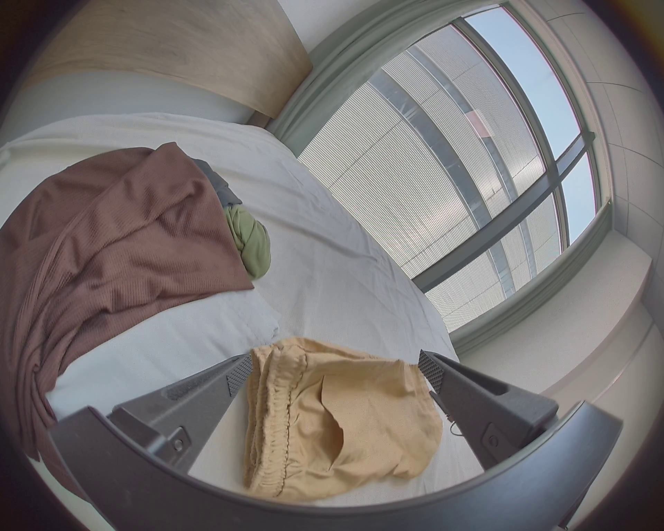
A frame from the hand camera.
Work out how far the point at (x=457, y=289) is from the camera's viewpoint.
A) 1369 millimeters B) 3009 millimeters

A) 1369 millimeters

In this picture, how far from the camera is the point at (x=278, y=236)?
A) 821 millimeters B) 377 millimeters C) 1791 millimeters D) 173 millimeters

B) 377 millimeters

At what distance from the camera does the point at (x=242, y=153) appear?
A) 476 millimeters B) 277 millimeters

A) 476 millimeters

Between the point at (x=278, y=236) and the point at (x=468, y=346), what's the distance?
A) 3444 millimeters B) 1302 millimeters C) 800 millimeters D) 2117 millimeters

D) 2117 millimeters

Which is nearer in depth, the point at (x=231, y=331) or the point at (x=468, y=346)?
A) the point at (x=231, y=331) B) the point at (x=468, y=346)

A) the point at (x=231, y=331)

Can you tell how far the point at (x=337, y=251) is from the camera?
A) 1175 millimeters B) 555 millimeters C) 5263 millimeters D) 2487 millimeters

B) 555 millimeters

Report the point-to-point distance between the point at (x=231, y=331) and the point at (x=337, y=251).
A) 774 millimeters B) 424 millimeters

B) 424 millimeters

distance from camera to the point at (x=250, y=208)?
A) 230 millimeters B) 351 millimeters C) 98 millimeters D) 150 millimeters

B) 351 millimeters

